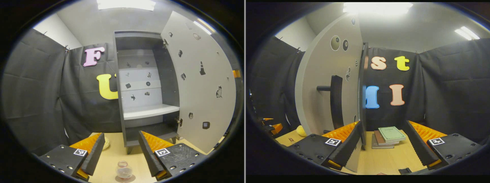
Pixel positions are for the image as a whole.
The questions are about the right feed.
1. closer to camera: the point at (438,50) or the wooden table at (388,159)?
The wooden table at (388,159)
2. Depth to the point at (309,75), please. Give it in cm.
13.5 cm
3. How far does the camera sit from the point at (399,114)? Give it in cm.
95.0 cm
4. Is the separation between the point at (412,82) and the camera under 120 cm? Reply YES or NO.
YES
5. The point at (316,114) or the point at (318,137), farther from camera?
The point at (316,114)
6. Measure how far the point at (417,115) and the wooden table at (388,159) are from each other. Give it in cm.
65.8 cm
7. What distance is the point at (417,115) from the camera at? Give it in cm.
89.2 cm
